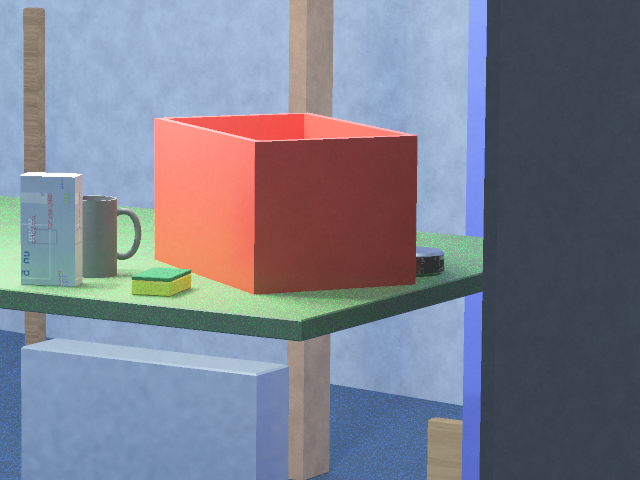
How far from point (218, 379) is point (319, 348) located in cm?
122.0

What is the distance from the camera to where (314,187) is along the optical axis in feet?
13.84

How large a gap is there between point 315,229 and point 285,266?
0.229 ft

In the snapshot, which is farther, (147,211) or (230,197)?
(147,211)

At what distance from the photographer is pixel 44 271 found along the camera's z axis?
13.989ft

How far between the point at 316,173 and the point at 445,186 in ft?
11.70

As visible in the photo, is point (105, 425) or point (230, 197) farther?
point (105, 425)

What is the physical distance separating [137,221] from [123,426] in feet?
4.87

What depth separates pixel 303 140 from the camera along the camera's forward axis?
165.45 inches

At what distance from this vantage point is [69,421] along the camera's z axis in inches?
230.91

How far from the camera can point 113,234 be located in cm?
435.4

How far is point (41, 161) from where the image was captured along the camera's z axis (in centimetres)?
751.2

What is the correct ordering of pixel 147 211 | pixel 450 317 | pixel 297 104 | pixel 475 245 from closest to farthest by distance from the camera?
pixel 475 245 → pixel 147 211 → pixel 297 104 → pixel 450 317

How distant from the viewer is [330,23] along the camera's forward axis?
22.320 feet

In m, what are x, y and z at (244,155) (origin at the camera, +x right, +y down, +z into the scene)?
(-0.108, -0.121, 4.206)

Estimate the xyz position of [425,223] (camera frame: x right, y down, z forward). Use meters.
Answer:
(0.282, -0.044, 7.825)

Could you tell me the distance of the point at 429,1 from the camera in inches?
304.81

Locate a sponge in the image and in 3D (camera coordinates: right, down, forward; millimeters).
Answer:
(161, 282), at (-226, 60, 4172)
